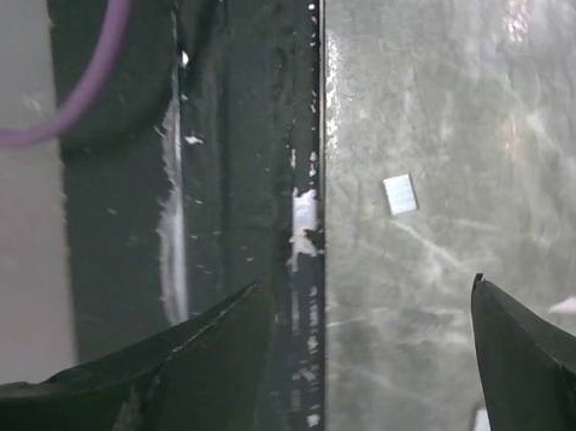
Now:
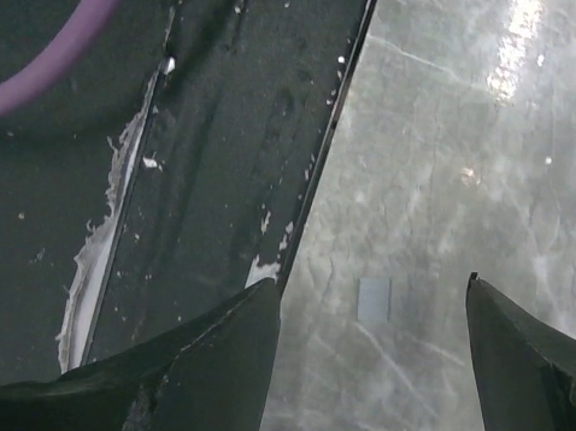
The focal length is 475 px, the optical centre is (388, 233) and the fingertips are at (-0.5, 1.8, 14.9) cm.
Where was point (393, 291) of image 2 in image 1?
[414, 184]
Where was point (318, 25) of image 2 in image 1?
out of view
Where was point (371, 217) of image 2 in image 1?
[376, 126]
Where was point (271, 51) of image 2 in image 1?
[256, 20]
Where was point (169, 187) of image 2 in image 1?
[211, 154]
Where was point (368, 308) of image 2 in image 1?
[398, 204]
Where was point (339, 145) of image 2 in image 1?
[332, 75]
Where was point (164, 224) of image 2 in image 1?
[216, 186]
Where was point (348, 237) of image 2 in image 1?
[363, 150]
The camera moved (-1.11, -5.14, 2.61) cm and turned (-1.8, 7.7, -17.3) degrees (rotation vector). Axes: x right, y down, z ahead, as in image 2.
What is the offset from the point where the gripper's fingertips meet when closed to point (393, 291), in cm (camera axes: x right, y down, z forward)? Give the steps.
Same point in image 1: (414, 184)
Lens distortion: small
Corrected for the turn = (414, 184) rotated by (1.8, -7.7, 17.3) degrees = (367, 169)
Shift in y = 169 - 291 = -122 px
Pixels from centre = 169 - 233 = -64 px
Depth = (focal length × move down - pixels from centre × move ahead) / shift = (475 × (-5.14) - (-64) × 2.61) / (-122) = (-2441.5 - (-167.04)) / (-122) = -2274.46 / (-122) = 18.6 cm
Right of the camera = (x - centre x) × depth / focal length = (393 - 388) × 18.6 / 475 = 0.2 cm
Down from the camera = (y - centre y) × depth / focal length = (291 - 233) × 18.6 / 475 = 2.3 cm
From the fingertips = (right, down, depth) - fingertips = (0.2, 2.3, 18.6) - (-0.5, 1.8, 14.9) = (0.7, 0.5, 3.7) cm
Between the fingers? no
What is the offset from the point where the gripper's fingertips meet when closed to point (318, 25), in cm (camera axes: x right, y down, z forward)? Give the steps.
Same point in image 1: out of view, so can't triangulate
Depth ≈ 17.0 cm
Right of the camera = (x - centre x) × depth / focal length = (318 - 388) × 17.0 / 475 = -2.5 cm
Down from the camera = (y - centre y) × depth / focal length = (25 - 233) × 17.0 / 475 = -7.4 cm
From the fingertips = (right, down, depth) - fingertips = (-2.5, -7.4, 17.0) - (-0.5, 1.8, 14.9) = (-2.0, -9.2, 2.1) cm
Between the fingers? no
